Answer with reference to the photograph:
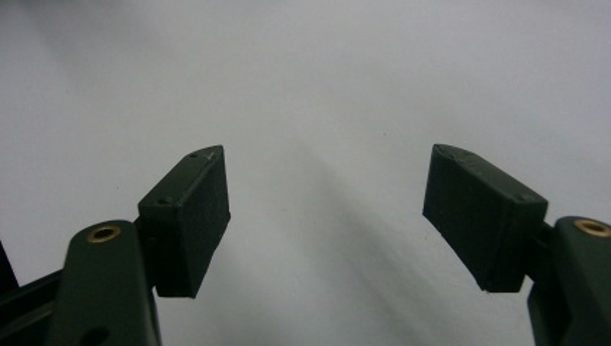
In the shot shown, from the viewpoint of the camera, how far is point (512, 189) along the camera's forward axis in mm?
73

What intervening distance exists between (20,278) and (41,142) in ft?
0.277

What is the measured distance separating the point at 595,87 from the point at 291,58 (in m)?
0.174

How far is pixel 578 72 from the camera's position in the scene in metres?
0.177

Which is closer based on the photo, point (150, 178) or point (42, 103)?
point (150, 178)

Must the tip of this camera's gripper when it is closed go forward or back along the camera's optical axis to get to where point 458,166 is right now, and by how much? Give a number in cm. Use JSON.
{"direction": "back", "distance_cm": 2.5}

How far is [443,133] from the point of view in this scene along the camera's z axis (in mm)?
168

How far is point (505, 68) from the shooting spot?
18.3 centimetres

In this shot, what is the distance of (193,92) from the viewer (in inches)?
7.79

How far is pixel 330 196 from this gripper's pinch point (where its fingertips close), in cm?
4.6

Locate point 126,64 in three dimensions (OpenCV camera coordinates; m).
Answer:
(-0.124, -0.075, 0.216)

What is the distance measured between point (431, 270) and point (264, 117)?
0.119 metres

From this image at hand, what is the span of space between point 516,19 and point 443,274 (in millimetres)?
174

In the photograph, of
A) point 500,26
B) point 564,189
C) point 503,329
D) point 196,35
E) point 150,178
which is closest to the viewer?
point 503,329

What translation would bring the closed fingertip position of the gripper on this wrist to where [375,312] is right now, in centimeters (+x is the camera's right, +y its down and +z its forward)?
(2.1, 5.2, 2.0)

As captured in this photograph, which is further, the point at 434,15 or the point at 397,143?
the point at 434,15

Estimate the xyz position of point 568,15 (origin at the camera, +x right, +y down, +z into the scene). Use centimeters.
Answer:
(16.7, -10.0, 19.7)

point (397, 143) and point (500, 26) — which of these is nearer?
point (397, 143)

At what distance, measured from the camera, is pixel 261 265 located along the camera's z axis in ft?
0.478

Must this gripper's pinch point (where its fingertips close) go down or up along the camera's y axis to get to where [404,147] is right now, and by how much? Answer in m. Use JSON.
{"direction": "up", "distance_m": 0.020}

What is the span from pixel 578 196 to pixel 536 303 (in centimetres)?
11.2

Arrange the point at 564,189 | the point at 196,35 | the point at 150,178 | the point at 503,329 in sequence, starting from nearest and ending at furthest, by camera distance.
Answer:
the point at 503,329 < the point at 564,189 < the point at 150,178 < the point at 196,35

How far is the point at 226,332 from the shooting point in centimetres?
13.4

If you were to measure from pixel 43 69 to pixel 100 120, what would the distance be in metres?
0.075

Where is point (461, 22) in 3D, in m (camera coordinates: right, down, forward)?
(0.103, -0.098, 0.203)

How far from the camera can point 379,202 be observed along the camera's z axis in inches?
6.06

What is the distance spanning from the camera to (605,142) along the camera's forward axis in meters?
0.157
